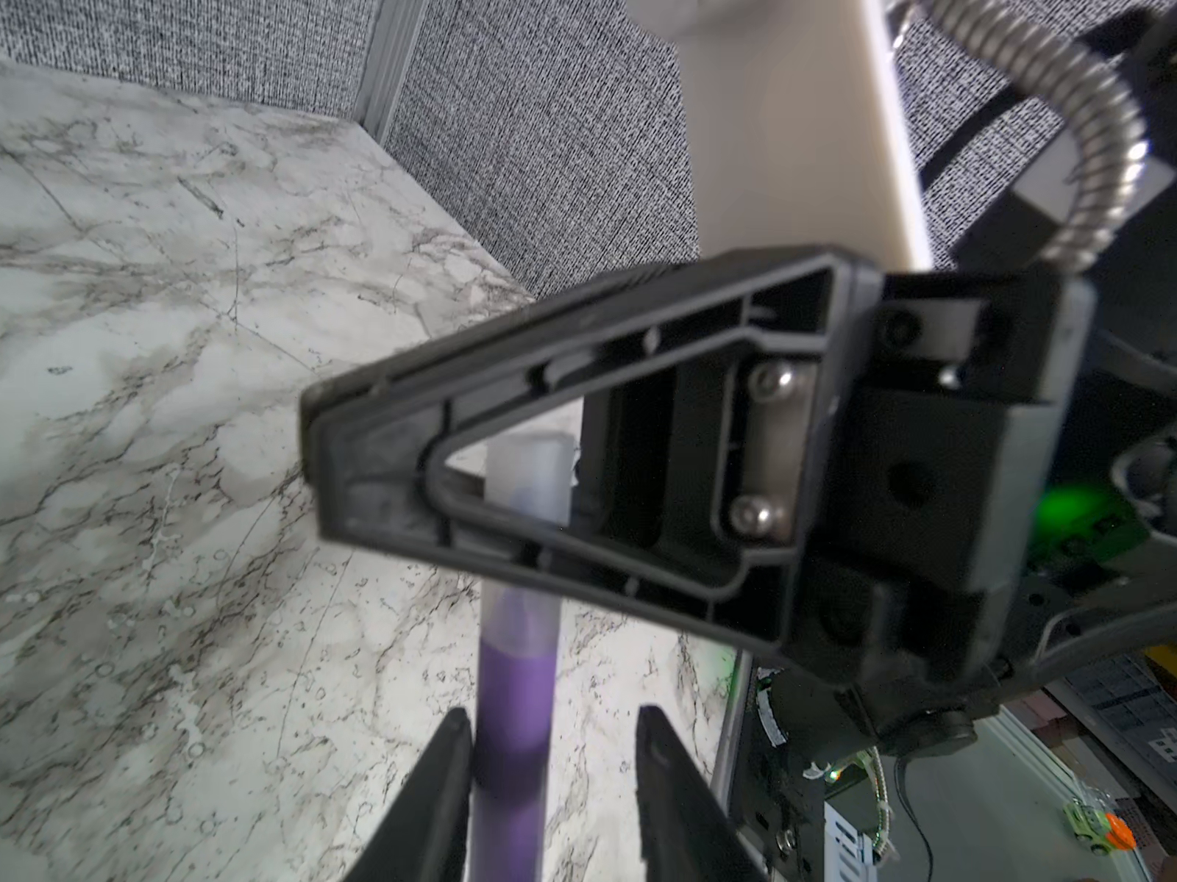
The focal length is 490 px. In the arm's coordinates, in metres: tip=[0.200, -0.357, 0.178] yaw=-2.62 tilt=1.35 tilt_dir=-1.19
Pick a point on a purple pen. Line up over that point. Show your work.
Purple pen: pixel (511, 721)
Going straight down, the gripper lands: below the image
Offset right in the image ~ -0.012 m
Offset up in the image ~ -0.003 m
Image right, in the arm's axes = (cos(yaw), sin(yaw)) = (cos(-2.62), sin(-2.62)) = (-0.867, -0.498)
Image up, in the arm's axes = (-sin(yaw), cos(yaw)) = (0.498, -0.867)
Move = offset right * image right + offset up * image up = -0.012 * (-0.867, -0.498) + (-0.003) * (0.498, -0.867) = (0.009, 0.009) m
Target = tip + move = (0.200, -0.357) + (0.009, 0.009) = (0.209, -0.348) m
Distance to move = sqrt(0.009**2 + 0.009**2) = 0.013 m
Lined up already (within 0.02 m)? 0.013 < 0.02, so yes
